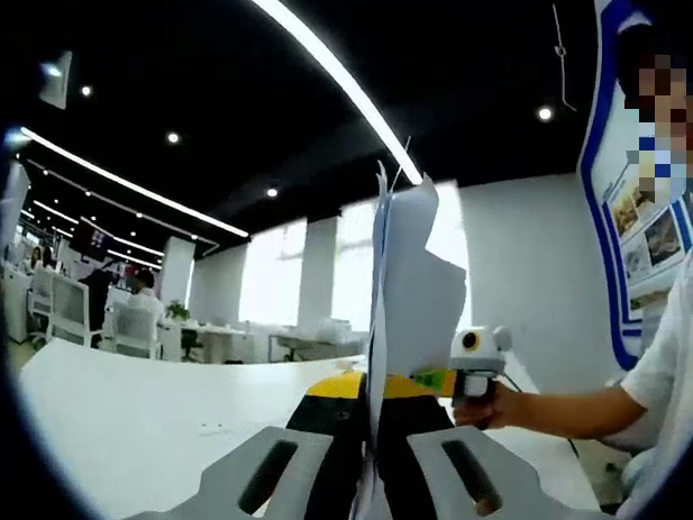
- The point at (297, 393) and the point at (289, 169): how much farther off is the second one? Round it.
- 2.4 m
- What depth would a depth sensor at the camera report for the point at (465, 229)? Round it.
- 2.4 m
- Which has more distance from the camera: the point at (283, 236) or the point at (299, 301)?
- The point at (283, 236)
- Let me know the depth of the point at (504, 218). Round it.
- 2.1 m
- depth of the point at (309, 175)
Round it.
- 3.2 m
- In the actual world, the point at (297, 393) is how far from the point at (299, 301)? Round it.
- 3.2 m
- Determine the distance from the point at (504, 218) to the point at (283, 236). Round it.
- 3.7 m
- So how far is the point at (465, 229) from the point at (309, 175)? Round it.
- 2.2 m
